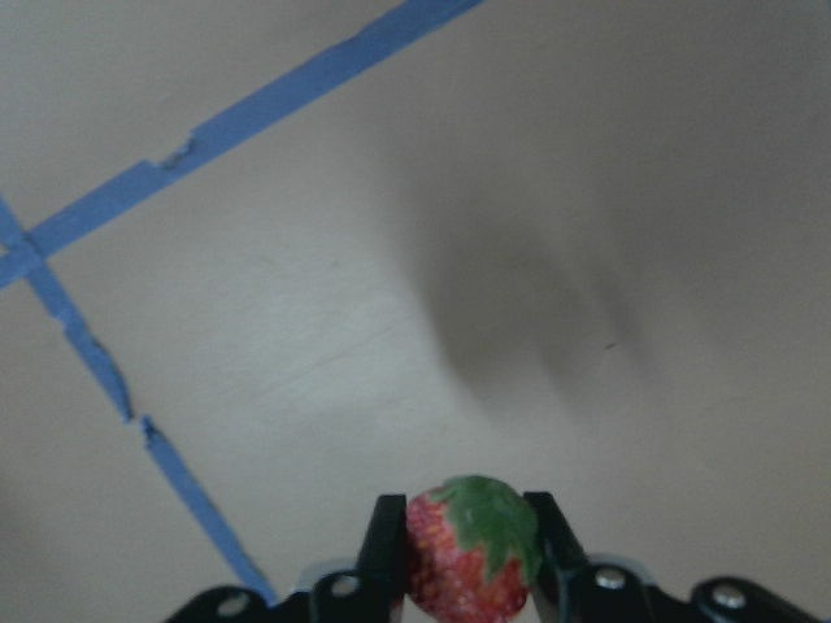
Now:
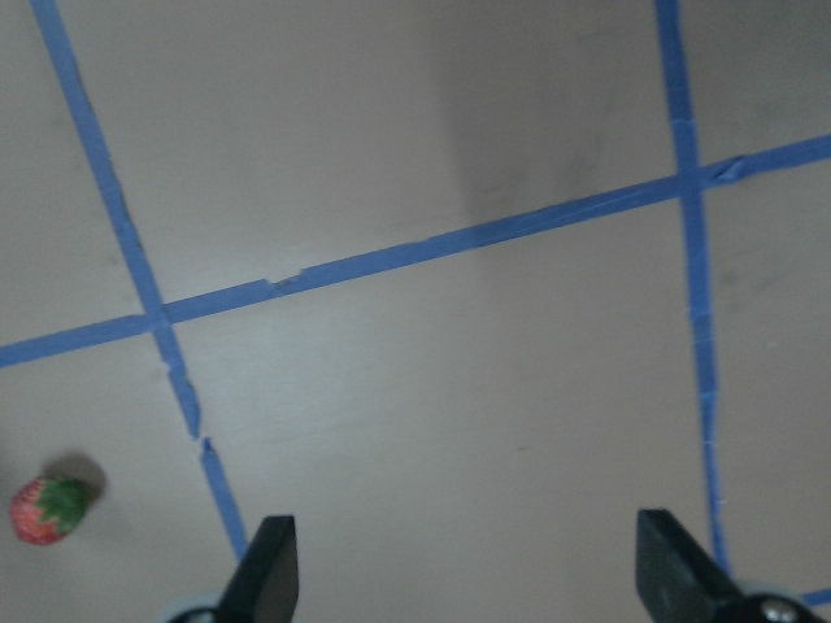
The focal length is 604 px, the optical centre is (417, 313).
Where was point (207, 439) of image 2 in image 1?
[145, 418]
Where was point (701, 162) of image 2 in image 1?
out of view
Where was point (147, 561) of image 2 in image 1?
[127, 596]
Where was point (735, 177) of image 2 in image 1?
out of view
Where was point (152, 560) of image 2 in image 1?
[132, 594]
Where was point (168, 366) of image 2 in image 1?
[61, 322]
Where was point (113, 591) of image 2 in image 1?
out of view
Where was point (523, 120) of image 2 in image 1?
out of view
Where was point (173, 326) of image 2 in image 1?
[48, 261]
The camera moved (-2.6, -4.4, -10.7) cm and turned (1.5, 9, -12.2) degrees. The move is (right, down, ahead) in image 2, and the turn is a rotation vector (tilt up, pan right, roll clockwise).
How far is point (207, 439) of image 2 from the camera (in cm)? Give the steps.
Match in image 1: (145, 418)
Lens distortion: small
With the camera's turn undone = (145, 418) rotated by (-1.5, -9, 12.2) degrees = (0, 368)
Parallax in x = 0 - 207 = -207 px
Pixels from centre = 0 - 417 = -417 px
Depth = (focal length × move right - pixels from centre × move ahead) / parallax = (604 × (-2.6) - (-417) × (-10.7)) / (-207) = (-1570.4 - 4461.9) / (-207) = -6032.3 / (-207) = 29.1 cm
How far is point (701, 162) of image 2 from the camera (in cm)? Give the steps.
Match in image 1: out of view, so can't triangulate
Estimated depth ≈ 25.8 cm
